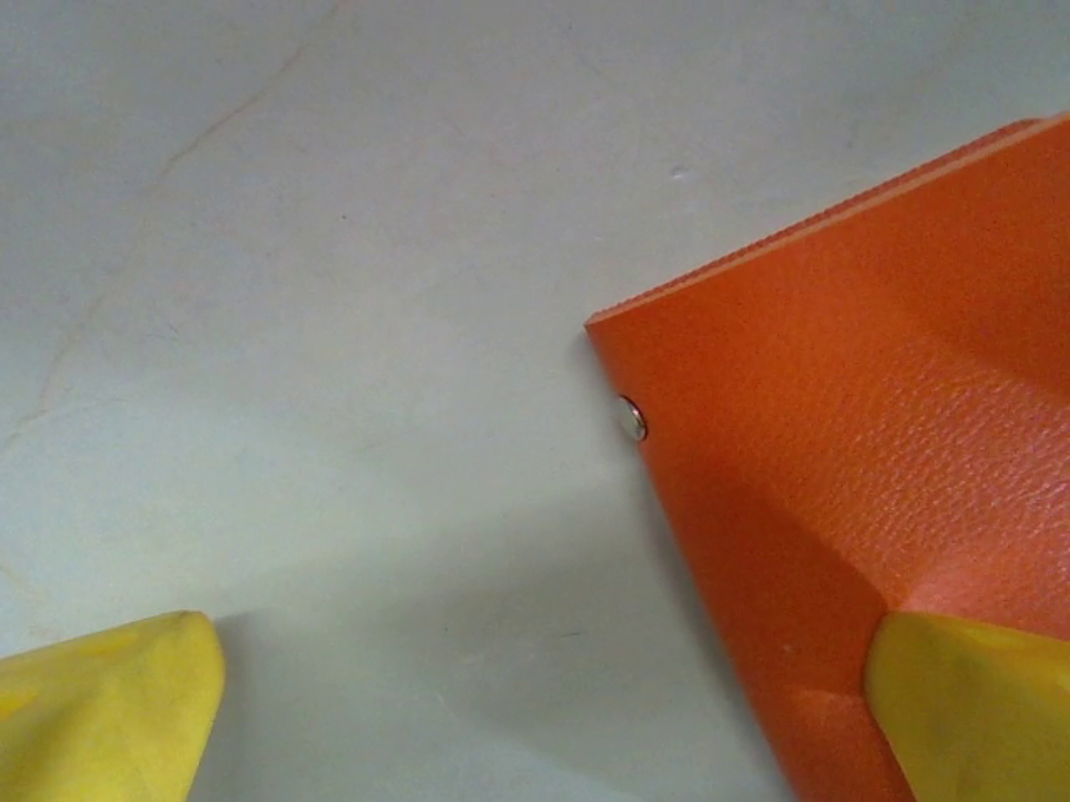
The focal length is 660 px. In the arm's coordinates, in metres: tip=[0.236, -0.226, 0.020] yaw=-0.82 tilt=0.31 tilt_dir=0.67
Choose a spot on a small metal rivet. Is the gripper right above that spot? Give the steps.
Small metal rivet: pixel (629, 416)
Going straight down, the gripper lands at: (545, 619)
Gap right in the image ≈ 0.012 m
Gap up in the image ≈ 0.033 m
Image right, in the arm's axes = (cos(yaw), sin(yaw)) = (cos(-0.82), sin(-0.82)) = (0.682, -0.731)
Image up, in the arm's axes = (-sin(yaw), cos(yaw)) = (0.731, 0.682)
Move = gap right × image right + gap up × image up = 0.012 × (0.682, -0.731) + 0.033 × (0.731, 0.682) = (0.032, 0.014) m
Goal = tip + move = (0.236, -0.226) + (0.032, 0.014) = (0.268, -0.212) m
Length of the move = √(0.032² + 0.014²) = 0.035 m
Lined up (within 0.02 m)? 0.035 ≥ 0.02, so no
